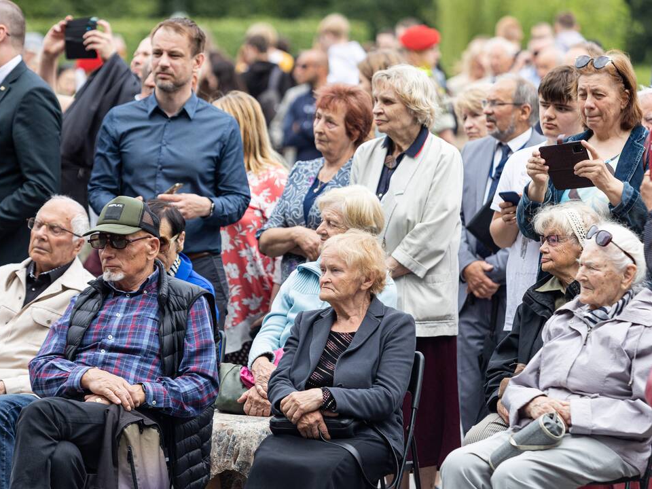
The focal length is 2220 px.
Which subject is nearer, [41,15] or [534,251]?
[534,251]

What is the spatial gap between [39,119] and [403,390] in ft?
13.6

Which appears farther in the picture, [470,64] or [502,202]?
[470,64]

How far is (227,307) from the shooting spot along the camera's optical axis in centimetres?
1376

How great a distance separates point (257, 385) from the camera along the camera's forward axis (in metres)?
10.8

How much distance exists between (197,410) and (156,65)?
132 inches

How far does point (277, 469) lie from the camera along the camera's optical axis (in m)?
9.43

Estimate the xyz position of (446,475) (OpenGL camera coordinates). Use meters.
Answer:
(0.51, -0.98, -9.48)

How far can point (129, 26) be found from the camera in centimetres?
5479

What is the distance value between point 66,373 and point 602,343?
98.3 inches

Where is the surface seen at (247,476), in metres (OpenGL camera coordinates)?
(-0.36, -1.08, -10.31)

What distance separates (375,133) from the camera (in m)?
15.7

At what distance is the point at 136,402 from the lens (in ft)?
32.2

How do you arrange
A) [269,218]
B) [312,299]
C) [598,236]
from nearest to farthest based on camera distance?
[598,236], [312,299], [269,218]

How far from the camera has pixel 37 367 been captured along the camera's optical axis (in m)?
10.3

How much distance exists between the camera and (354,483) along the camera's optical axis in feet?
31.1

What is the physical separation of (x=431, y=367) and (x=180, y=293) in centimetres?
191

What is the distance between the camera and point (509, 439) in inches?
368

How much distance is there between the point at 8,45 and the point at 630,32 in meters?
50.1

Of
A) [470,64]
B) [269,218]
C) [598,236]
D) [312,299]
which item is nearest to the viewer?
[598,236]

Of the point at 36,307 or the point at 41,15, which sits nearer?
the point at 36,307

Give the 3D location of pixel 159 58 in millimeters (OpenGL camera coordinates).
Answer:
(-963, 1073, -12838)

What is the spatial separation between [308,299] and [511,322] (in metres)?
1.18
